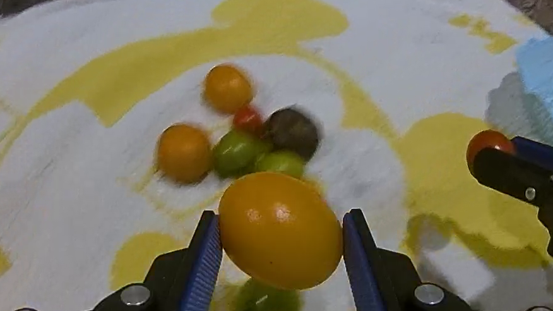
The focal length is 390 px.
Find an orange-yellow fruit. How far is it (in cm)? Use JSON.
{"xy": [280, 230], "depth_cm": 11.1}
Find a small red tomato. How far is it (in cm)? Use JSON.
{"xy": [487, 139], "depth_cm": 17.2}
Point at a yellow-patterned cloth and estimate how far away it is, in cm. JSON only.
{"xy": [17, 190], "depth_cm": 22.4}
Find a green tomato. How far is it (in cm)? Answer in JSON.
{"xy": [266, 310], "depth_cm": 16.6}
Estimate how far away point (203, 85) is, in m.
0.303
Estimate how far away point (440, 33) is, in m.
0.417
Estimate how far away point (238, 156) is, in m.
0.251
